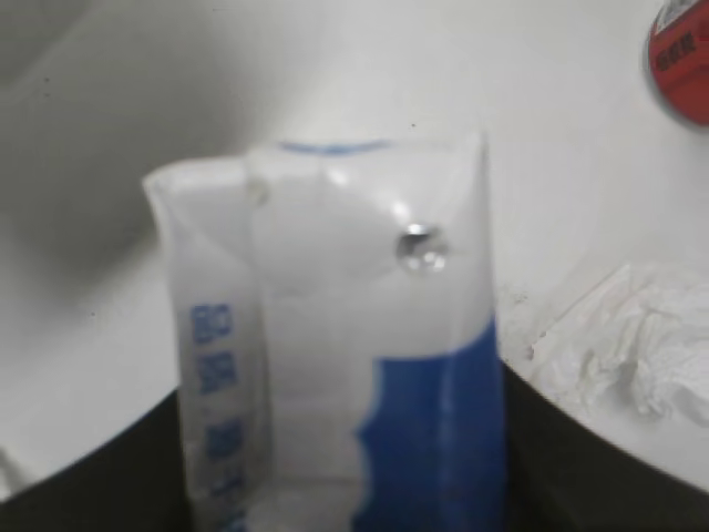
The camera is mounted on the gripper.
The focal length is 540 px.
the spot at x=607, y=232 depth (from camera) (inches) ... 7
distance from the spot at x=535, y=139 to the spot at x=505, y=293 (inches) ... 2
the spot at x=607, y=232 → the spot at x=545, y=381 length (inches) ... 2
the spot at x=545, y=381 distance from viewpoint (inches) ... 7
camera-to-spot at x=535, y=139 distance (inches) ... 7
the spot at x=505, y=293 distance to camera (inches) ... 7
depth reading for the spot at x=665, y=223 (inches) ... 7
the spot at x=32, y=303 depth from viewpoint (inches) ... 7
